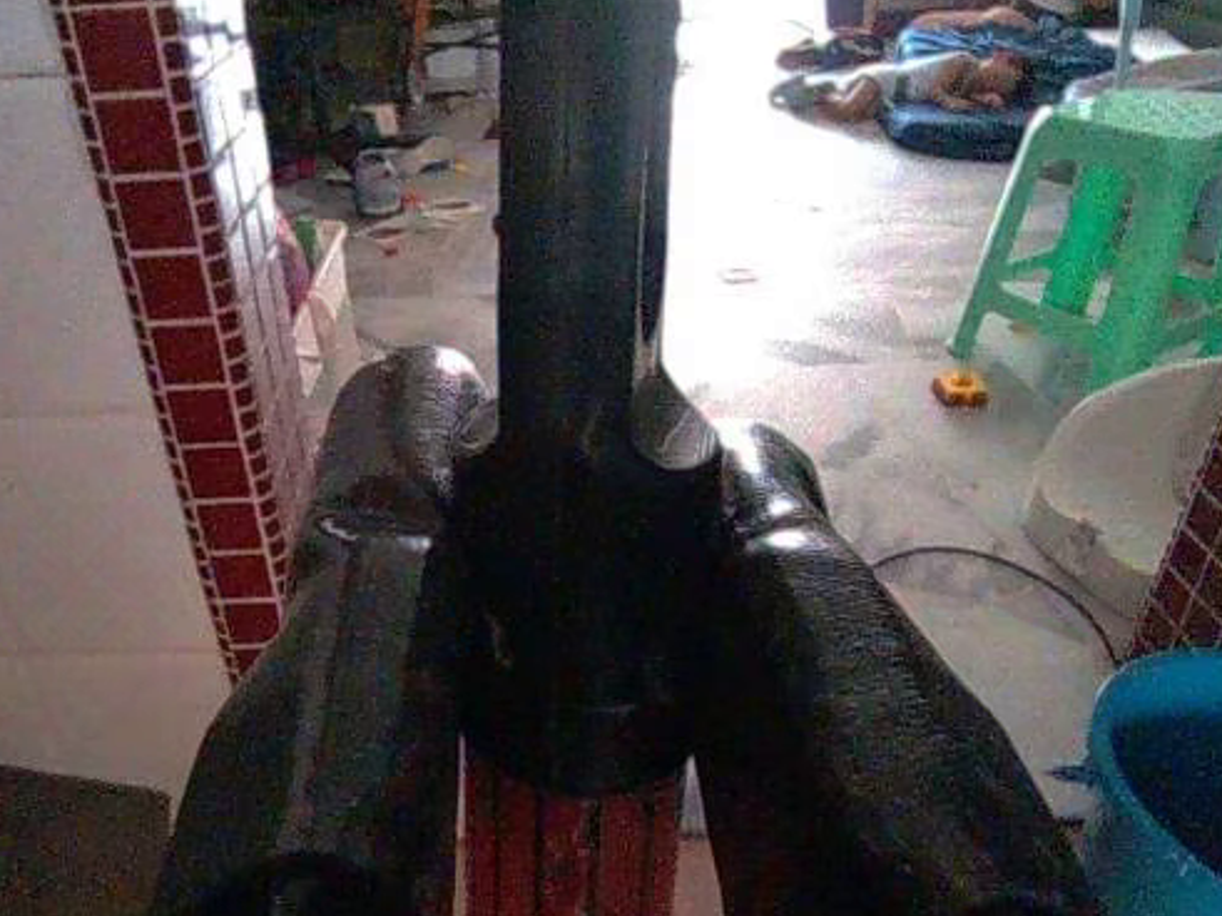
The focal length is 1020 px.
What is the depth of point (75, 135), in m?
0.626
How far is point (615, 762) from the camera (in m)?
0.084
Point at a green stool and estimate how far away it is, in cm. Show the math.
Location: (1146, 148)
Endpoints: (1088, 352), (1151, 93)
Size in pixels = √((1151 − 1088)² + (352 − 93)²) = 267 px
Physical size ≈ 39.5 cm
Depth = focal length × physical size / size in pixels = 1020 × 39.5 / 267 = 150.9 cm
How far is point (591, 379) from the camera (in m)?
0.071
